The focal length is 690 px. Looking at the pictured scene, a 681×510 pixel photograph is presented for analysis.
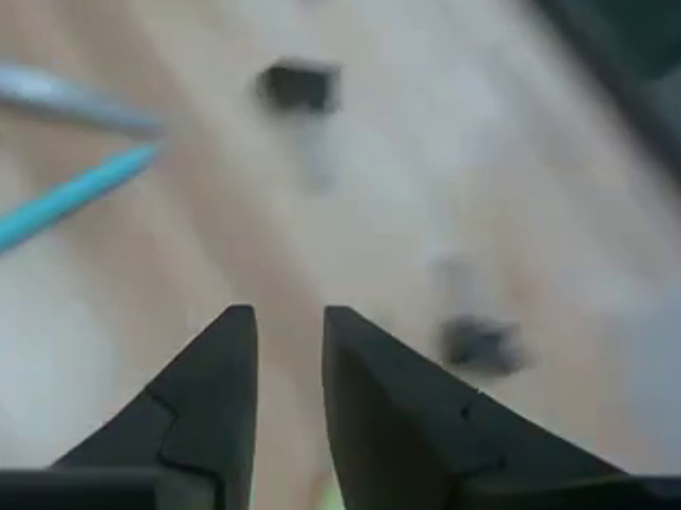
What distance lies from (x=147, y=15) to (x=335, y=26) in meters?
0.110

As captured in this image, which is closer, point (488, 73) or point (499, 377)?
point (499, 377)

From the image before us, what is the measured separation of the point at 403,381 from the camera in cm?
8.0

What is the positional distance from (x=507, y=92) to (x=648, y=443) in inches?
8.04

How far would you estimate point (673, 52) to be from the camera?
8.825ft

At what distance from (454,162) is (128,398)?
0.219m

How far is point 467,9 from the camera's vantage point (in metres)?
0.445

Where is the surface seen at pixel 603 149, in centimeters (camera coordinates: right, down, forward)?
(16.4, -6.8, 46.8)

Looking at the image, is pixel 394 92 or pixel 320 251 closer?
pixel 320 251

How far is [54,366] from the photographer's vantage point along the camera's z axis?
7.82 inches

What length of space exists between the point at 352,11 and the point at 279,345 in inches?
7.97

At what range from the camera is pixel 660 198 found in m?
0.485

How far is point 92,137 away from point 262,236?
75mm

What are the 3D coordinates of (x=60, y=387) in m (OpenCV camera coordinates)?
(-0.083, 0.040, 0.197)

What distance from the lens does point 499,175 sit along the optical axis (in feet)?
1.264

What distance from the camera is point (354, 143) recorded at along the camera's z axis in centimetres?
32.5

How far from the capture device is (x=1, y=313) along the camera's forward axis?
0.194 m

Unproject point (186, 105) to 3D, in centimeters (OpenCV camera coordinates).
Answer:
(-6.3, -6.1, 27.2)

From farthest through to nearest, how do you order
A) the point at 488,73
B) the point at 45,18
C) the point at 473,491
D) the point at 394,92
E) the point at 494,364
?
the point at 488,73, the point at 394,92, the point at 494,364, the point at 45,18, the point at 473,491

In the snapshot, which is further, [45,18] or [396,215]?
[396,215]

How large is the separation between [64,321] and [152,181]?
6.5 cm

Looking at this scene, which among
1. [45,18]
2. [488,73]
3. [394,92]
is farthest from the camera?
[488,73]

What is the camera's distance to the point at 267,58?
312 millimetres
